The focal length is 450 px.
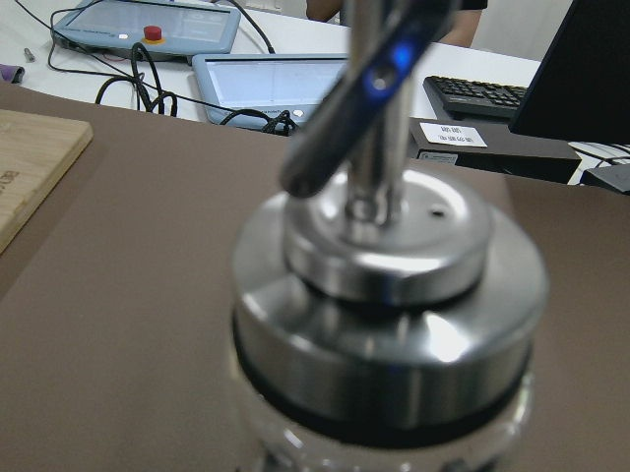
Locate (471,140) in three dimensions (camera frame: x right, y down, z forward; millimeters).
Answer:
(203, -124, 596)

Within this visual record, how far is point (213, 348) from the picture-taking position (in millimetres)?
279

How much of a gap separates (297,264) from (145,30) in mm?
761

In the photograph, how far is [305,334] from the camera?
0.120 meters

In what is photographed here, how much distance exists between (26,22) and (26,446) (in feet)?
2.870

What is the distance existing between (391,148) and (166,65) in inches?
29.64

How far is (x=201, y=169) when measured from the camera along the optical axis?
1.335 ft

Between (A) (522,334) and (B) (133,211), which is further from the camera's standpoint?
(B) (133,211)

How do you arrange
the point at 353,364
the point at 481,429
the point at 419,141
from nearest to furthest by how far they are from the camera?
1. the point at 353,364
2. the point at 481,429
3. the point at 419,141

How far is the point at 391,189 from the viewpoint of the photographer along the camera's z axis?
12.7 centimetres

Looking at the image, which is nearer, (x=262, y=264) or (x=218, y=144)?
(x=262, y=264)

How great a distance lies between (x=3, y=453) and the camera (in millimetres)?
220

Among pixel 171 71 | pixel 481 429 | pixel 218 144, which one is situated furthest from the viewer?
pixel 171 71

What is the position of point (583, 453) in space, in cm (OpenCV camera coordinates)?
(15.5, 12.7, 26.2)

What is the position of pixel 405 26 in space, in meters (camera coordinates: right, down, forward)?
(0.019, -0.045, 0.097)

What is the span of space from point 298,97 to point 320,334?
62.8 cm

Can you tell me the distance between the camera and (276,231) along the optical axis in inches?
5.81

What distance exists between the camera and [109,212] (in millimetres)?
352

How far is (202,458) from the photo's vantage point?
9.12 inches

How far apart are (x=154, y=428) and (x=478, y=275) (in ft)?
0.635

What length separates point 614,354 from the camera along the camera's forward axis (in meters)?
0.320

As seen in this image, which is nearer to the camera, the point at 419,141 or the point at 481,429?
the point at 481,429

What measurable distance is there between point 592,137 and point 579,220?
0.126 meters
